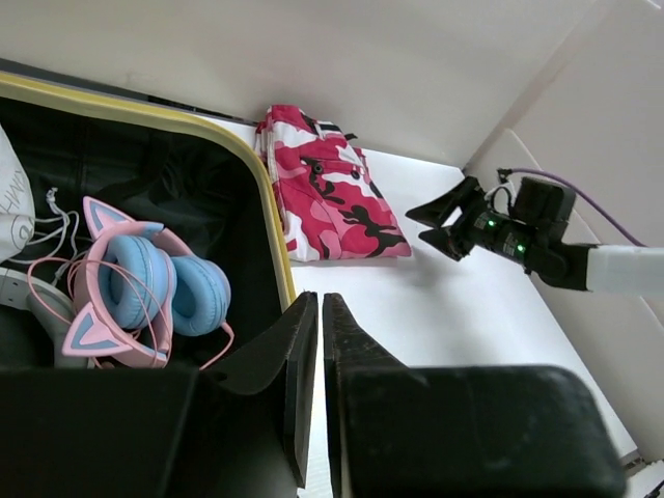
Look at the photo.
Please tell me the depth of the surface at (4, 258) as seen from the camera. 35.2 centimeters
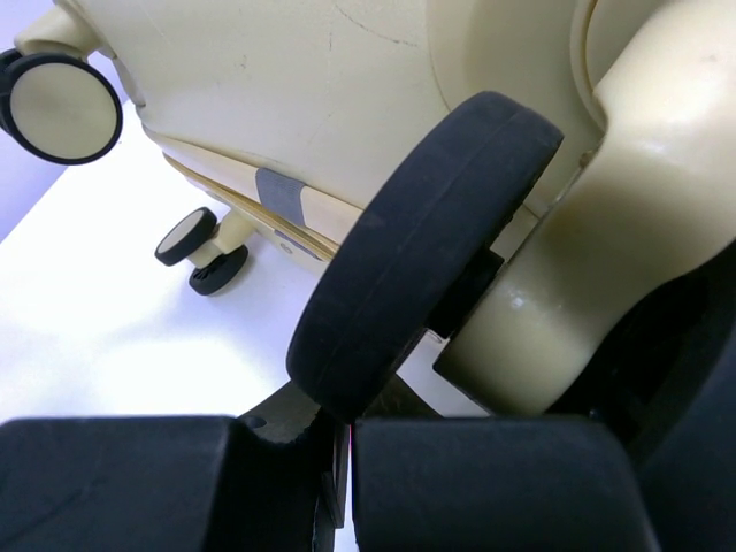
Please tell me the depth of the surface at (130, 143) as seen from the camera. 63.5 centimeters
